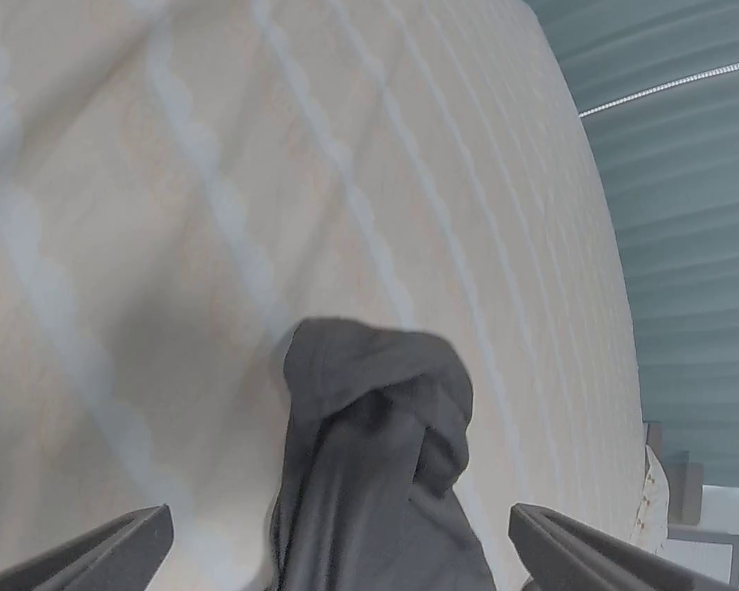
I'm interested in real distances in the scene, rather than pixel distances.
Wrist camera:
Q1. Tell me how far it is between the spot at x=194, y=377 and the spot at x=54, y=387.
A1. Best guess: 4.9 cm.

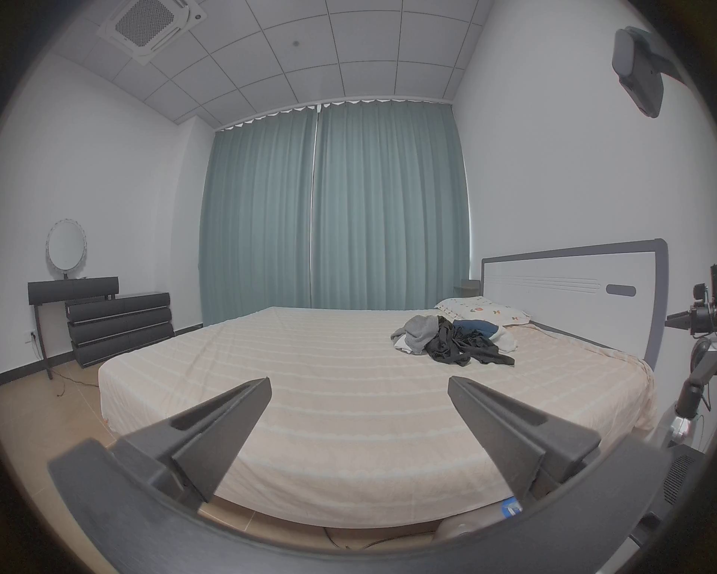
Q2. Tell me how far it is between the spot at x=373, y=109 and the spot at x=337, y=217.
A2. Best guess: 147.9 cm.

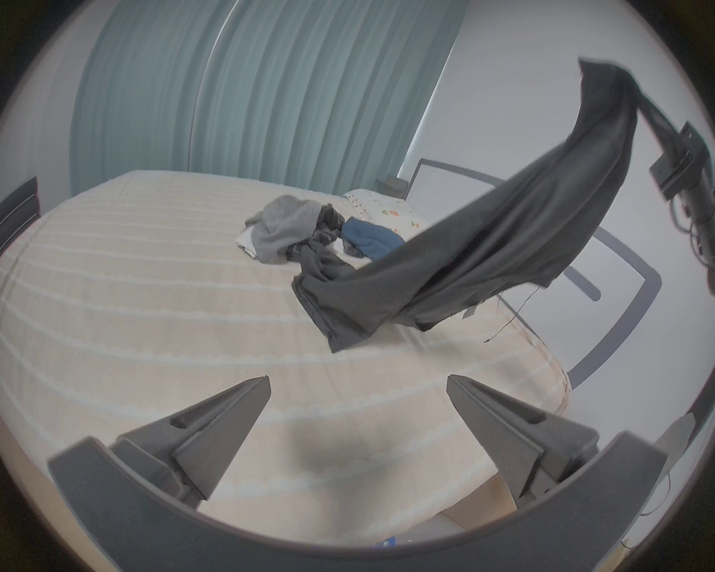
Q3. Tell me how far it is between the spot at x=423, y=428 and the spot at x=271, y=253.
A3. Best guess: 42.0 cm.

